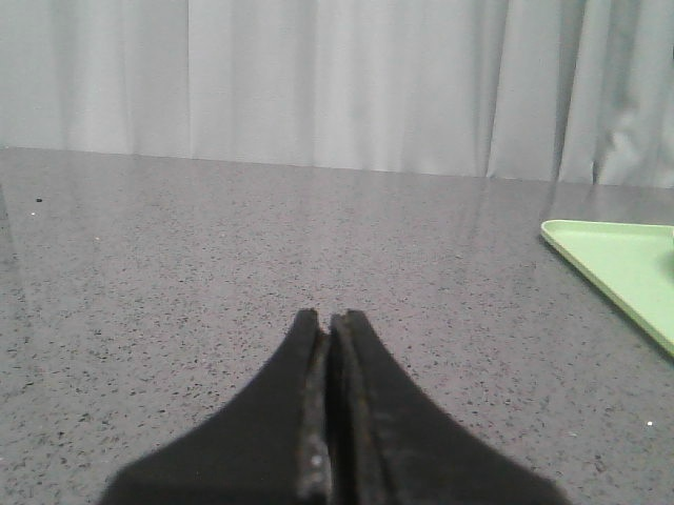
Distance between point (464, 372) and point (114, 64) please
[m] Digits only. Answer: 0.655
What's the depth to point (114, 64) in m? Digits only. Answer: 0.724
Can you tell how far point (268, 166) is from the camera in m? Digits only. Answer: 0.755
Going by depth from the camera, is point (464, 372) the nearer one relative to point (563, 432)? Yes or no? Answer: no
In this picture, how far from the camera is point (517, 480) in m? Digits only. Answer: 0.059
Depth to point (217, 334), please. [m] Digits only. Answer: 0.313
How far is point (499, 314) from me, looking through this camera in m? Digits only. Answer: 0.360
